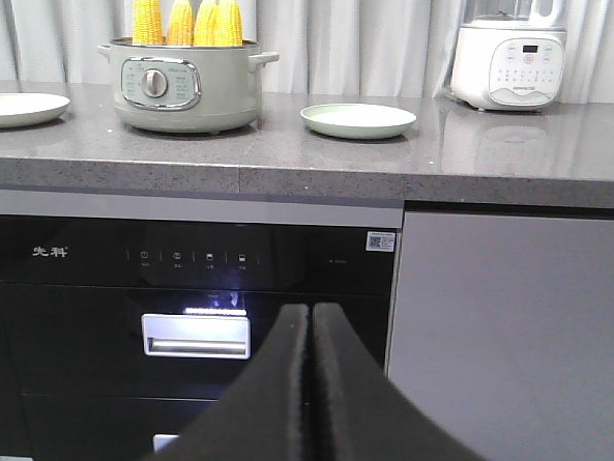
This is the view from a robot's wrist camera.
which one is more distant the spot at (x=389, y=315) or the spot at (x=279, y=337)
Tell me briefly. Looks like the spot at (x=389, y=315).
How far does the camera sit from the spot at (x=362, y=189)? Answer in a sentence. I'd estimate 69 centimetres.
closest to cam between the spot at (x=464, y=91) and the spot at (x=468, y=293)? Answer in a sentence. The spot at (x=468, y=293) sits closer.
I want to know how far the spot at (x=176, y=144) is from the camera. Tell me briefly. Approximately 77 centimetres.
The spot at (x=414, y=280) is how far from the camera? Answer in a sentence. The spot at (x=414, y=280) sits about 76 centimetres away.
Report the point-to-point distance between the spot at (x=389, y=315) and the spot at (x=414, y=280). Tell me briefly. Somewhere around 7 centimetres.
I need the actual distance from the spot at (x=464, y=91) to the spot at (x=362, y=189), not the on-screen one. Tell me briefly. Around 57 centimetres, point to point.
